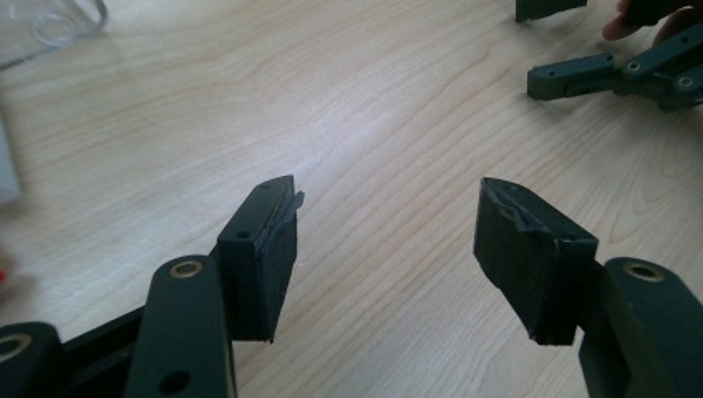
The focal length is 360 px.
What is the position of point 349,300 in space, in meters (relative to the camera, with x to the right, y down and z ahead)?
(-0.001, 0.042, 0.149)

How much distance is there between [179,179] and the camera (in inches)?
5.64

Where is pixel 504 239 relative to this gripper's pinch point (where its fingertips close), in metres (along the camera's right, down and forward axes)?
(0.027, 0.008, -0.025)

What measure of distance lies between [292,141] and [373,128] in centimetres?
4.1

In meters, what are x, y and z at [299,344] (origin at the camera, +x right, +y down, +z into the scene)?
(-0.020, 0.056, 0.138)

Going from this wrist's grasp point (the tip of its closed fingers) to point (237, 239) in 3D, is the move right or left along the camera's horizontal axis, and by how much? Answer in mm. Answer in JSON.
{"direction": "left", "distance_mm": 32}

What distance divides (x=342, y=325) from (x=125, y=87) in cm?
13.3

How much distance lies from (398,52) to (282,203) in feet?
0.465

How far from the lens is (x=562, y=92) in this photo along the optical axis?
205mm

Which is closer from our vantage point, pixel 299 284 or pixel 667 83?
pixel 299 284

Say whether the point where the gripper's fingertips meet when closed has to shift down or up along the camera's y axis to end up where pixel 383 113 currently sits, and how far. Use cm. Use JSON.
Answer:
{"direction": "up", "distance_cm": 4.5}

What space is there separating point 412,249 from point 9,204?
15.4 cm

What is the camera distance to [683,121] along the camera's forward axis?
25.8 centimetres

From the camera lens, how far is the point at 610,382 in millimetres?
62

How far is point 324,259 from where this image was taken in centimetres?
15.1

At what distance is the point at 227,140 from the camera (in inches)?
6.06

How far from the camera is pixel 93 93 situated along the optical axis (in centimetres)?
14.3

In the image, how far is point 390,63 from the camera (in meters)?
0.193

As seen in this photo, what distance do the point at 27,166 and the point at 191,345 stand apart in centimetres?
12.6

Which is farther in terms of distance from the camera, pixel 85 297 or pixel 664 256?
pixel 664 256

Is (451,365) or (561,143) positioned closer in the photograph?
(451,365)

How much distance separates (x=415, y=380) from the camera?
147 millimetres

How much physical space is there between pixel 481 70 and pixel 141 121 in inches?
7.15

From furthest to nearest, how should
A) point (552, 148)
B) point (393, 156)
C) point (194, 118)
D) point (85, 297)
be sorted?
point (552, 148)
point (393, 156)
point (194, 118)
point (85, 297)

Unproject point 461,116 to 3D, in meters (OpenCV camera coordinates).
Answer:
(0.060, -0.045, 0.197)

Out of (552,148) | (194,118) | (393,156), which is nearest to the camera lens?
(194,118)

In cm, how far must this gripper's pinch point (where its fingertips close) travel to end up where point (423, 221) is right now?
6.4
